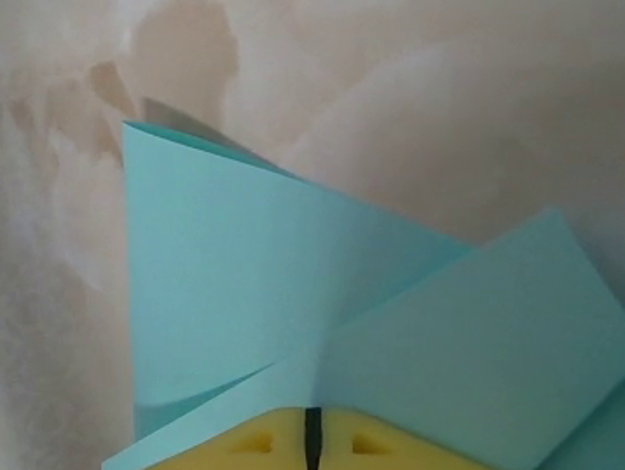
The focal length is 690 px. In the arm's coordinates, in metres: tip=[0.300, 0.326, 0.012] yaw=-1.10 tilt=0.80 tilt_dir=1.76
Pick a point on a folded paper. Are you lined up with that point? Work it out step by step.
Folded paper: pixel (260, 266)
Spot straight below the gripper: (330, 437)
Gap right in the picture ≈ -0.011 m
Gap up in the picture ≈ 0.022 m
Picture right, in the arm's axes = (cos(yaw), sin(yaw)) = (cos(-1.10), sin(-1.10)) = (0.454, -0.891)
Picture up, in the arm's axes = (-sin(yaw), cos(yaw)) = (0.891, 0.454)
Move = gap right × picture right + gap up × picture up = -0.011 × (0.454, -0.891) + 0.022 × (0.891, 0.454) = (0.015, 0.020) m
New position = tip + move = (0.300, 0.326) + (0.015, 0.020) = (0.315, 0.346) m
Length of the move = √(0.015² + 0.020²) = 0.025 m
Lined up (within 0.02 m)? 0.025 ≥ 0.02, so no
